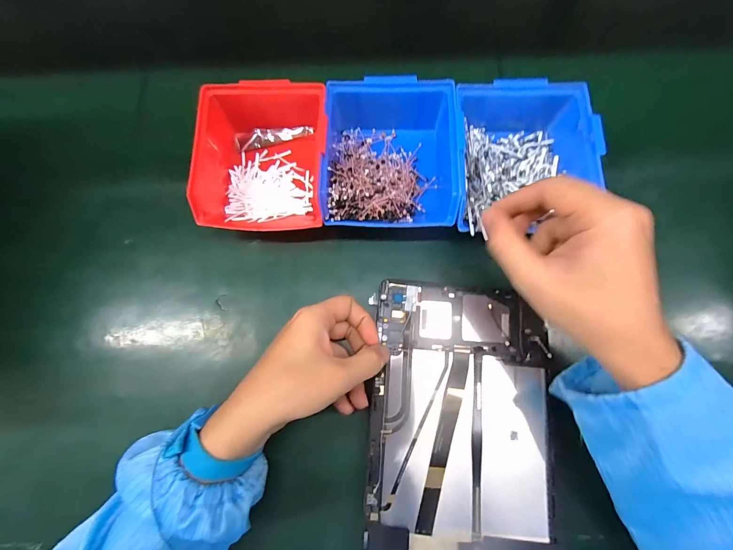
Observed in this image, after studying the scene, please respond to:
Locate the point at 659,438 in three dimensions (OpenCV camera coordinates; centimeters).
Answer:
(17.7, 9.9, 20.1)

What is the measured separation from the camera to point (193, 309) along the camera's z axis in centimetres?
33.6

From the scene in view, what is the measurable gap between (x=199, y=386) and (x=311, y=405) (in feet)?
0.502

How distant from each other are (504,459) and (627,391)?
0.562 feet

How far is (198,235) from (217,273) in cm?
4.5

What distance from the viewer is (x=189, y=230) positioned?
348 mm

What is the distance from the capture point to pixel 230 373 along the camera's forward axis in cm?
32.4

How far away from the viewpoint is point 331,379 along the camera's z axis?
0.806ft

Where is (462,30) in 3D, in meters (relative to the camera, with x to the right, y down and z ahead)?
(0.228, -0.580, 0.794)

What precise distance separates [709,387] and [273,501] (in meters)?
0.336

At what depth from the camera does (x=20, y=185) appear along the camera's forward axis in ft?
1.782

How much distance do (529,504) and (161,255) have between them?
43.3cm

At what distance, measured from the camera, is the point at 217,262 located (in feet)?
1.133

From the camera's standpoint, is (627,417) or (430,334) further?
(430,334)

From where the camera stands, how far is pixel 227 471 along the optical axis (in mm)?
244

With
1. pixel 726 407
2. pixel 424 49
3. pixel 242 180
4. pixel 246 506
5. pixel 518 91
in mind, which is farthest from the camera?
pixel 424 49

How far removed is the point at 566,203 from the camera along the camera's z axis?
0.208 metres

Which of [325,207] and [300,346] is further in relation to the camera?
[325,207]

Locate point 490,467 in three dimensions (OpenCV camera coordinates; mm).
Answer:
(123, 191, 332)

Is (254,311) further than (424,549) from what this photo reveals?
Yes

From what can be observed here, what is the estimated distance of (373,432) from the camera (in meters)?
0.283

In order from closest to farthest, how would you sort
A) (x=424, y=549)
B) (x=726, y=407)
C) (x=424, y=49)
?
(x=726, y=407)
(x=424, y=549)
(x=424, y=49)

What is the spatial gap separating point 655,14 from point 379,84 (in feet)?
2.580
